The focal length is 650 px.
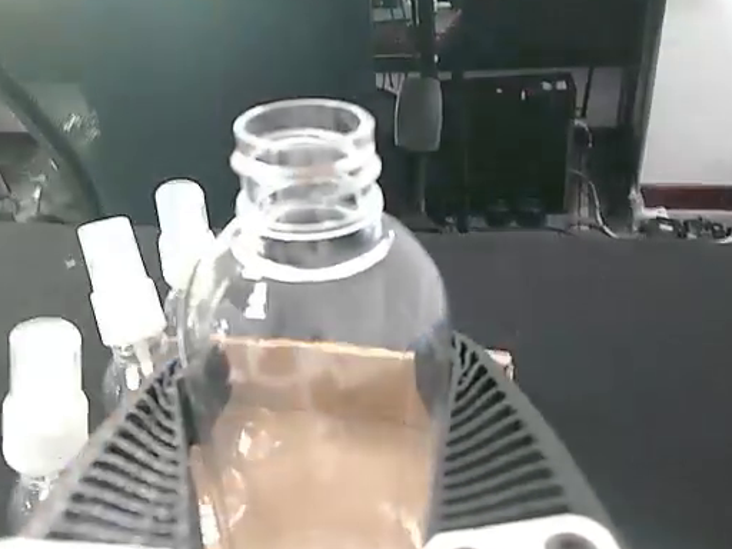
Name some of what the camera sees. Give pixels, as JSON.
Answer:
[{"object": "clear bottle", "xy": [309, 196]}]

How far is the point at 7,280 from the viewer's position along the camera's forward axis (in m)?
0.495

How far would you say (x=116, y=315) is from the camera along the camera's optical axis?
9.07 inches

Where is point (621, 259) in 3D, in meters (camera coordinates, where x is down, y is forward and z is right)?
(-0.010, 0.425, 0.165)

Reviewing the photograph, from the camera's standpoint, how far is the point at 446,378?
0.115 metres

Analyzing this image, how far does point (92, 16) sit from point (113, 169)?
20.9cm

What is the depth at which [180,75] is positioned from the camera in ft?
2.400

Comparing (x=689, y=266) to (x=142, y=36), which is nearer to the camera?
(x=689, y=266)

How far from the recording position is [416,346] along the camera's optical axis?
109 mm

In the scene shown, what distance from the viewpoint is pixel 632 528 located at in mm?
286

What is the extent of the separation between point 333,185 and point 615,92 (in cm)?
170.5

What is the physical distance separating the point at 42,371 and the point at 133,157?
68.3 cm

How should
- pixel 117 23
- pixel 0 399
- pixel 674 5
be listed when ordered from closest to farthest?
pixel 0 399, pixel 117 23, pixel 674 5

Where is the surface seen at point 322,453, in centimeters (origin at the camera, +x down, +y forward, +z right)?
(3.0, 11.0, -0.7)

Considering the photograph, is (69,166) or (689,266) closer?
(689,266)

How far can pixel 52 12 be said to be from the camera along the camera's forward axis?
0.667 meters

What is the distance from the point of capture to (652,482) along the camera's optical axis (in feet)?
0.993

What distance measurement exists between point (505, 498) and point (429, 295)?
37mm
